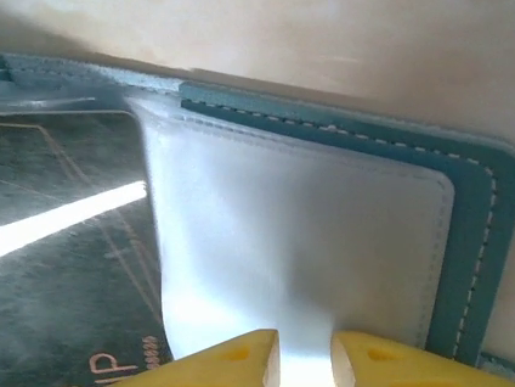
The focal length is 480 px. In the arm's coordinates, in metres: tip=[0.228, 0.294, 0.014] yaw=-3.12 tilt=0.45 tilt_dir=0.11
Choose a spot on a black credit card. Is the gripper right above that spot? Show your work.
Black credit card: at (29, 226)
Spot straight below the gripper: (318, 339)
Offset right in the image ≈ -0.057 m
Offset up in the image ≈ 0.020 m
Image right, in the arm's axes = (cos(yaw), sin(yaw)) = (cos(-3.12), sin(-3.12)) = (-1.000, -0.022)
Image up, in the arm's axes = (-sin(yaw), cos(yaw)) = (0.022, -1.000)
Move = offset right * image right + offset up * image up = -0.057 * (-1.000, -0.022) + 0.020 * (0.022, -1.000) = (0.057, -0.019) m
Goal = tip + move = (0.228, 0.294) + (0.057, -0.019) = (0.285, 0.275) m
Length of the move = sqrt(0.057^2 + (-0.019)^2) = 0.060 m
Lined up (within 0.02 m)? 0.060 >= 0.02, so no
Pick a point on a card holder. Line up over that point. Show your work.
Card holder: at (479, 226)
Spot straight below the gripper: (318, 339)
Offset right in the image ≈ 0.026 m
Offset up in the image ≈ 0.033 m
Image right, in the arm's axes = (cos(yaw), sin(yaw)) = (cos(-3.12), sin(-3.12)) = (-1.000, -0.022)
Image up, in the arm's axes = (-sin(yaw), cos(yaw)) = (0.022, -1.000)
Move = offset right * image right + offset up * image up = 0.026 * (-1.000, -0.022) + 0.033 * (0.022, -1.000) = (-0.025, -0.034) m
Goal = tip + move = (0.228, 0.294) + (-0.025, -0.034) = (0.203, 0.260) m
Length of the move = sqrt((-0.025)^2 + (-0.034)^2) = 0.042 m
Lined up before moving (within 0.02 m)? 0.042 >= 0.02, so no
